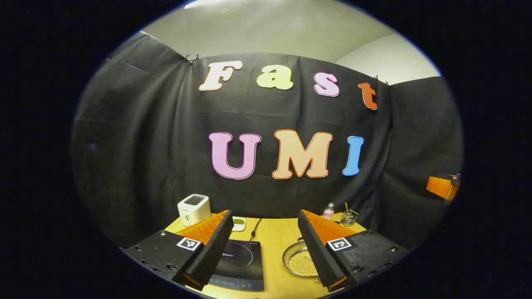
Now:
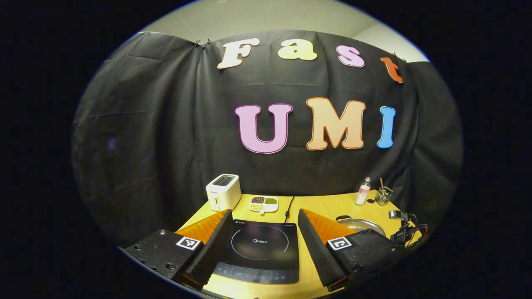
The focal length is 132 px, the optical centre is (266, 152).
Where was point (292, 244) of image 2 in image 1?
[256, 259]
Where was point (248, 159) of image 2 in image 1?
[218, 182]
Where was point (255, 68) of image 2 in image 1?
[233, 94]
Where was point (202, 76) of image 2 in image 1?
[183, 95]
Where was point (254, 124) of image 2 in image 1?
[225, 151]
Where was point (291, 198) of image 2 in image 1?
[258, 220]
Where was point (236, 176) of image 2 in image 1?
[206, 197]
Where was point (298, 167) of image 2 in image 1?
[264, 192]
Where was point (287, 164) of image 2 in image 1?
[253, 189]
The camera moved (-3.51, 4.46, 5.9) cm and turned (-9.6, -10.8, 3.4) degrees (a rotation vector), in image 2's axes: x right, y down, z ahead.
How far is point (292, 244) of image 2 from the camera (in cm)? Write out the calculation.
Same point in image 1: (256, 259)
Lens distortion: too large to triangulate
Depth ≈ 35.1 cm
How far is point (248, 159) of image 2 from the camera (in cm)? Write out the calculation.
Same point in image 1: (218, 182)
Lens distortion: too large to triangulate
Depth ≈ 75.2 cm
